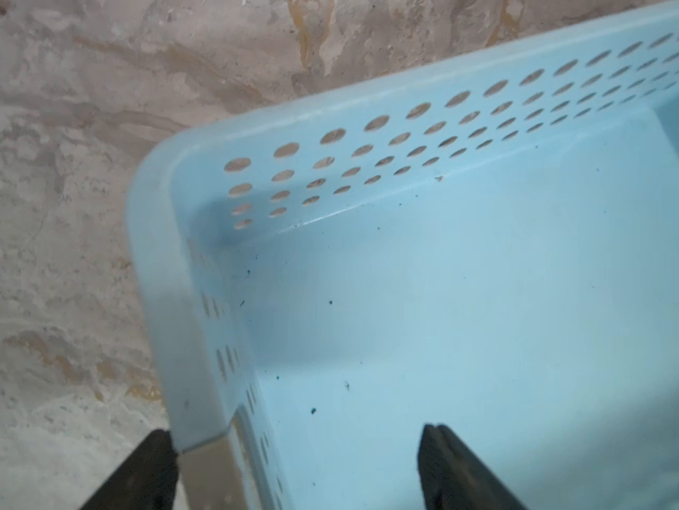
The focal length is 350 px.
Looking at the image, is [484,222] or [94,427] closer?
[94,427]

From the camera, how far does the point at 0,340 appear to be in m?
0.133

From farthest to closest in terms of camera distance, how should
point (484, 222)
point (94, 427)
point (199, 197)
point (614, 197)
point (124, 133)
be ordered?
point (614, 197)
point (484, 222)
point (124, 133)
point (94, 427)
point (199, 197)

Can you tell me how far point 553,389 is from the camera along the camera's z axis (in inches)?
7.37

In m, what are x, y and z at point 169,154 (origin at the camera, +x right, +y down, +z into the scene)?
(-0.042, -0.023, 0.083)

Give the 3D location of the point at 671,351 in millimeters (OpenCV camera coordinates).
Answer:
(170, 46, 207)

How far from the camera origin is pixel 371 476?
0.159 metres

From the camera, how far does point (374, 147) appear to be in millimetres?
129

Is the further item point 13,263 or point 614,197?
point 614,197

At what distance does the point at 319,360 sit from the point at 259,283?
4.2cm

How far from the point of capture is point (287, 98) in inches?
7.19

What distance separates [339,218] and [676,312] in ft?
0.615

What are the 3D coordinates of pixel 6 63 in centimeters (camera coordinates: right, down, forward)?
(-16.3, -8.8, 15.1)

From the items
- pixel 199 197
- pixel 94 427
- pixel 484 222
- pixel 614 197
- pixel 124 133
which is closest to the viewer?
pixel 199 197

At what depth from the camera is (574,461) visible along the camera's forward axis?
183 millimetres

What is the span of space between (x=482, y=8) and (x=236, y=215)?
0.208 metres

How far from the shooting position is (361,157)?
13.1 centimetres

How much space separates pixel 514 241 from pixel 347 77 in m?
0.122

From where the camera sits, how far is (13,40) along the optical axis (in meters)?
0.154

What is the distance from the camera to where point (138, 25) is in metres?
0.171

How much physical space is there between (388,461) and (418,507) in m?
0.021

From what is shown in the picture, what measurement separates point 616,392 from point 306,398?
0.154 metres

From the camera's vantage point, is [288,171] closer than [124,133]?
Yes
